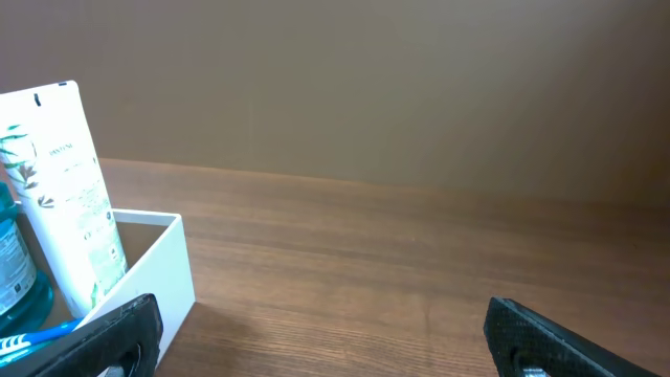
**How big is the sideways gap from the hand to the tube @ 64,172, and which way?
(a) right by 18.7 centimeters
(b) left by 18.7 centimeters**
(b)

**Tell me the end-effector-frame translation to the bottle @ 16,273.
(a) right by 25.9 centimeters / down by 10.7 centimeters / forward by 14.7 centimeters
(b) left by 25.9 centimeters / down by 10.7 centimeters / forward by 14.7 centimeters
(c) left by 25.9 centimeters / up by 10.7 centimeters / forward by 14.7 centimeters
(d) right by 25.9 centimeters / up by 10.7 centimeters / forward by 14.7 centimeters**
(b)

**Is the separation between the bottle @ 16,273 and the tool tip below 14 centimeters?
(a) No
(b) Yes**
(a)

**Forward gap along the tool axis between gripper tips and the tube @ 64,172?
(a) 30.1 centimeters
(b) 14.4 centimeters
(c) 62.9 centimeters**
(b)

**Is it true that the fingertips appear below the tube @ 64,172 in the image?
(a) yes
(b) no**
(a)

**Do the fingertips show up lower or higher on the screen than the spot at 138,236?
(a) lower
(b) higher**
(a)

